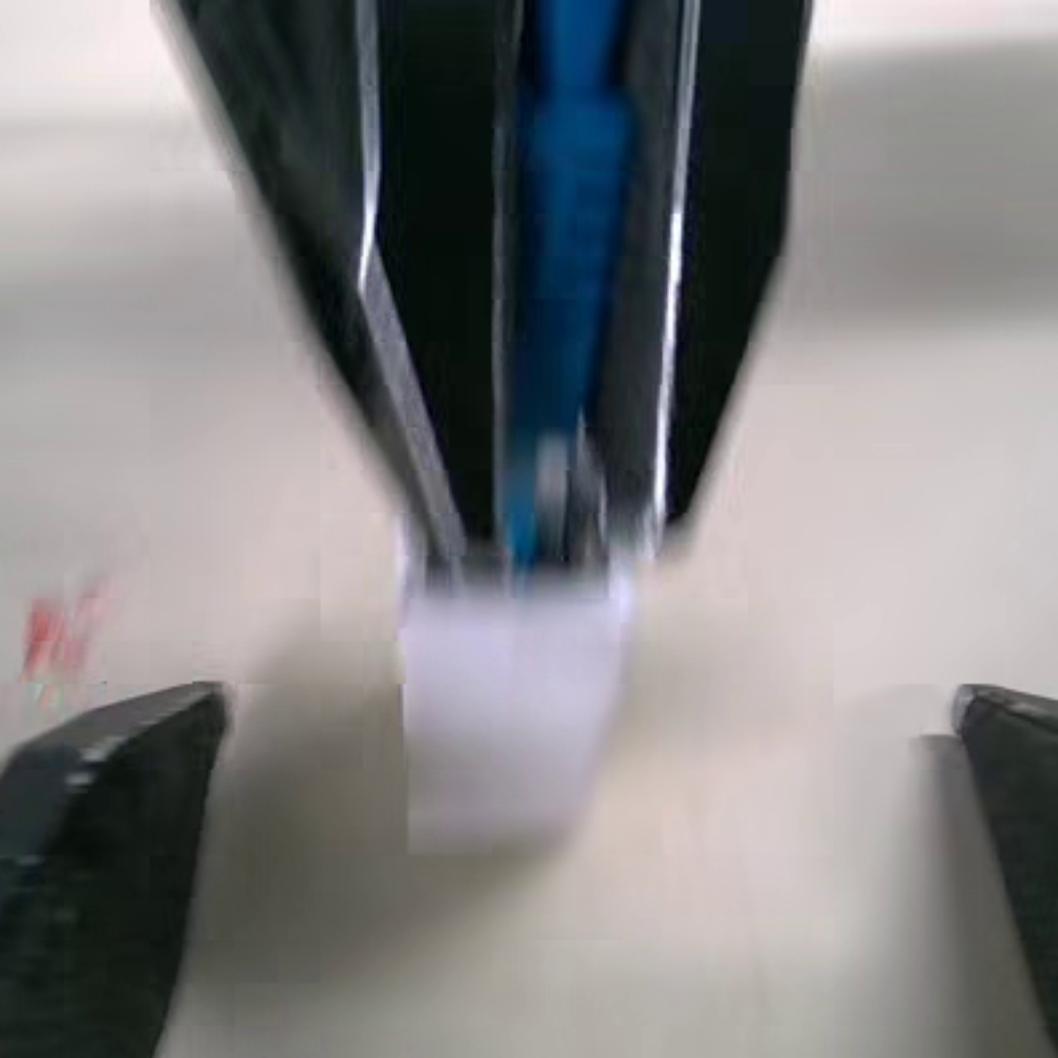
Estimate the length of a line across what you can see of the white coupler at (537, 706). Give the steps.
Real span ≈ 1.8 cm
Opposite edges: (403, 710), (619, 704)
Span in pixels = √((619 - 403)² + (710 - 704)²) = 216 px
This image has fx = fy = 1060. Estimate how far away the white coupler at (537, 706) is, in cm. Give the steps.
Distance = focal length × real span / span in pixels = 1060 × 1.8 / 216 = 8.8 cm
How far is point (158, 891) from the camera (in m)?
0.082
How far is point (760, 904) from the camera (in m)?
0.094
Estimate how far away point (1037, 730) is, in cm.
8.3
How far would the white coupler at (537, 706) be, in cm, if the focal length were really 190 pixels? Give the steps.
Distance = focal length × real span / span in pixels = 190 × 1.8 / 216 = 1.6 cm
